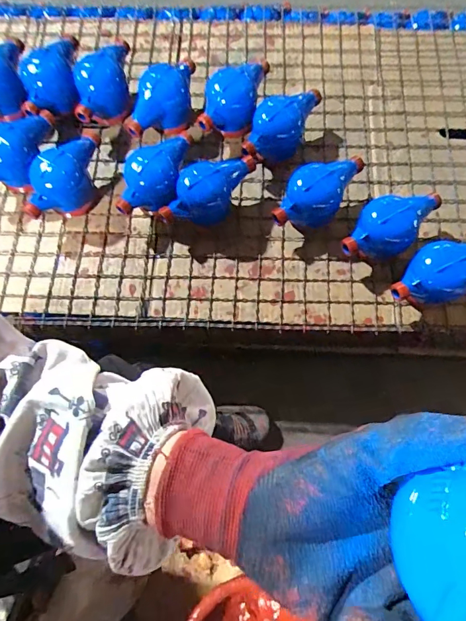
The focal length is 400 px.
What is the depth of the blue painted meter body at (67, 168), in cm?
62.3
